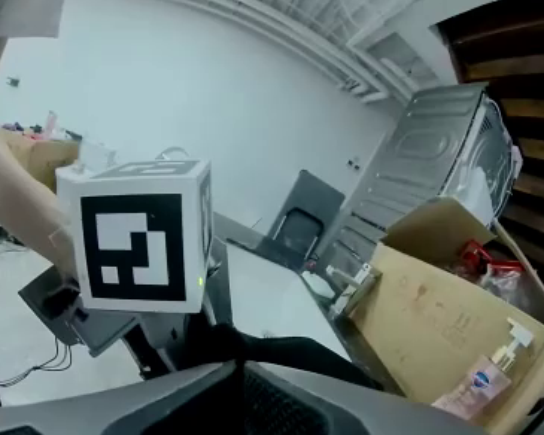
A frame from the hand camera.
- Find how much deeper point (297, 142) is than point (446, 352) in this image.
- 215 cm
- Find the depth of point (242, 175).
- 241 cm
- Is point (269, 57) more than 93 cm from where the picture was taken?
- Yes
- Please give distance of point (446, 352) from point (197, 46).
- 286 cm
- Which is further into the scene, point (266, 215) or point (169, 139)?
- Point (266, 215)
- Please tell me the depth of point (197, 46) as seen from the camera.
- 204 cm
